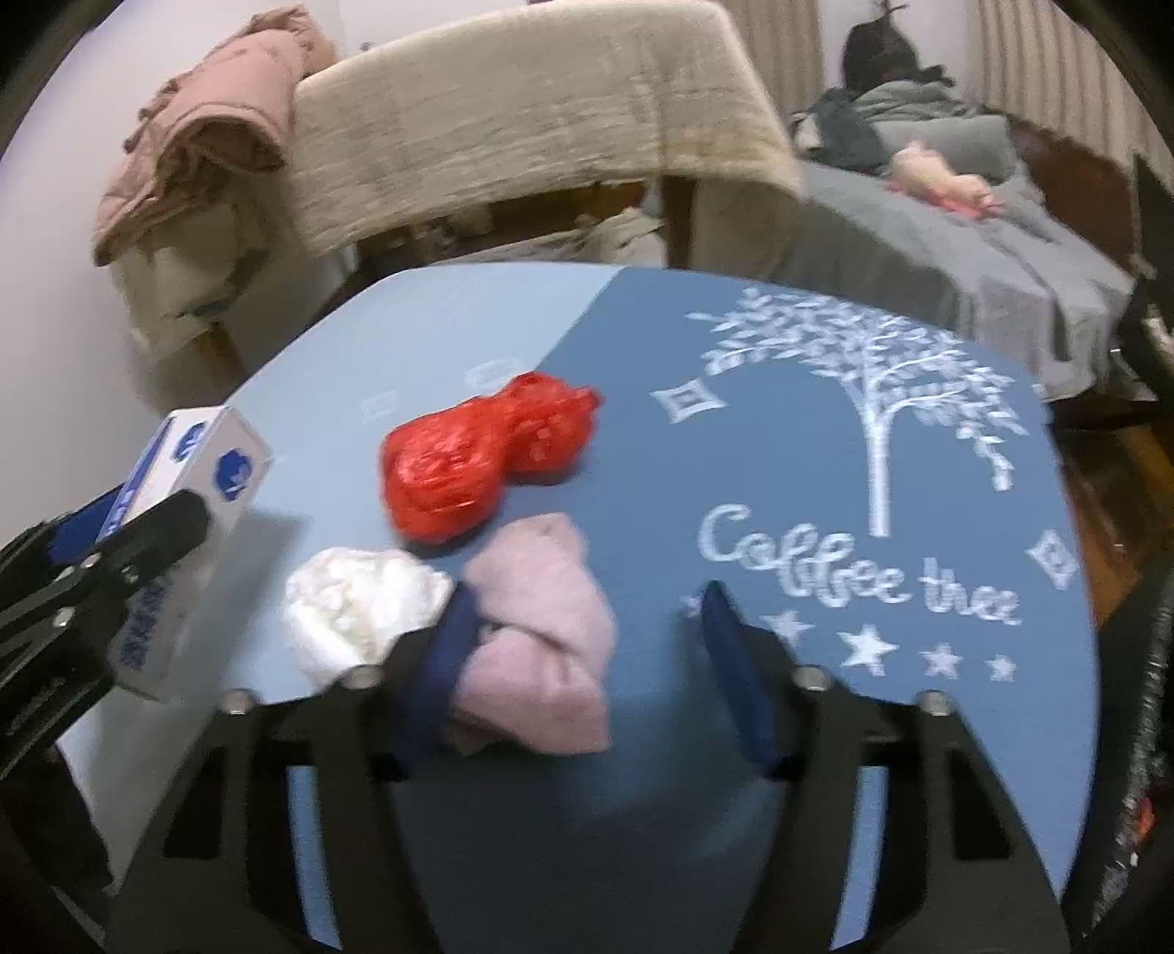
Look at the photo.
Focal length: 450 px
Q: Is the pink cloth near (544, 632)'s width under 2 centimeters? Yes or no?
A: No
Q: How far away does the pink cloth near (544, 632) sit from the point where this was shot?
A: 4.1 inches
